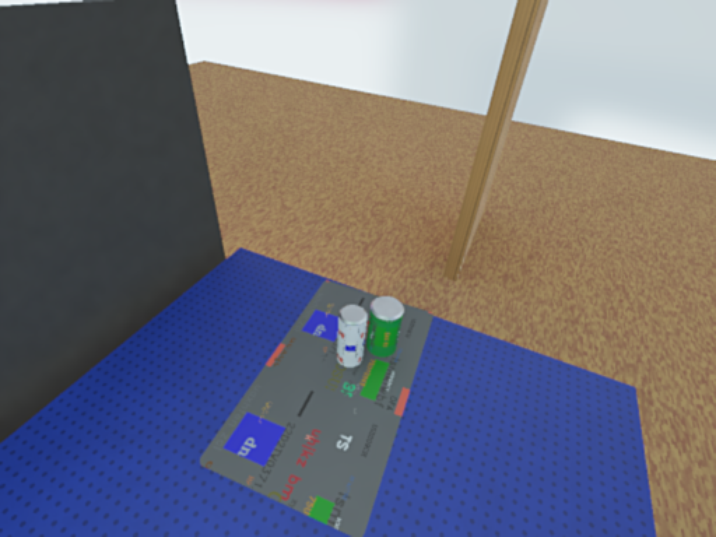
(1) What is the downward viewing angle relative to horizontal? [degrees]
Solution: About 39°.
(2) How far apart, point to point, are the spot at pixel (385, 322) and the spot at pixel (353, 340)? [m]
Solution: About 0.07 meters.
